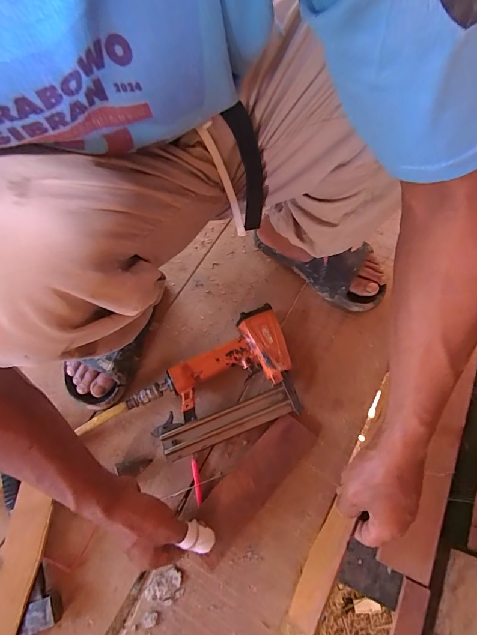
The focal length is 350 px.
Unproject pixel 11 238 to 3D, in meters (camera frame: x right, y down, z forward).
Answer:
(-0.121, -0.042, 0.189)

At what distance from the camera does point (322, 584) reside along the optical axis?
0.372 metres

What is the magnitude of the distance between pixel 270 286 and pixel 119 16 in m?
0.503

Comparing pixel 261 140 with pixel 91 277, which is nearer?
pixel 91 277

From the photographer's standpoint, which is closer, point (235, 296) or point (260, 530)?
point (260, 530)

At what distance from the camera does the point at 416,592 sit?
17.84 inches

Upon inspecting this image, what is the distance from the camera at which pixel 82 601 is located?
46.7cm

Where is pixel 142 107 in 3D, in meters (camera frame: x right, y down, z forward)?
(-0.059, -0.129, 0.218)

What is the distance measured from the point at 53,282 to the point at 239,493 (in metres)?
0.405

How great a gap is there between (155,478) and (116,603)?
0.154 meters

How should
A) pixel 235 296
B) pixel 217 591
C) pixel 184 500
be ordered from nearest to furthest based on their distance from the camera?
pixel 217 591 → pixel 184 500 → pixel 235 296

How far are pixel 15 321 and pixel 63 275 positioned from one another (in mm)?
38

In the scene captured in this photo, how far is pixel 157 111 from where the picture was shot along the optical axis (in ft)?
0.736

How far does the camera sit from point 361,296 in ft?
1.935

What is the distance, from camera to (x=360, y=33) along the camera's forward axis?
173 millimetres

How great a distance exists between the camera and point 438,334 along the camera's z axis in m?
0.282

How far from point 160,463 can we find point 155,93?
18.86 inches

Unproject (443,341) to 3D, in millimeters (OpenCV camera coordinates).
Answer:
(164, 19, 283)

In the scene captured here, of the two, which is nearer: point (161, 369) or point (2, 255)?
point (2, 255)

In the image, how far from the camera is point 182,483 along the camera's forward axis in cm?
51.7

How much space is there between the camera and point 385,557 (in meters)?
0.471

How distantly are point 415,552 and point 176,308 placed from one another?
508 mm

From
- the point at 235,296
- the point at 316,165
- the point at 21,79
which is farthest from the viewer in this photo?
the point at 235,296
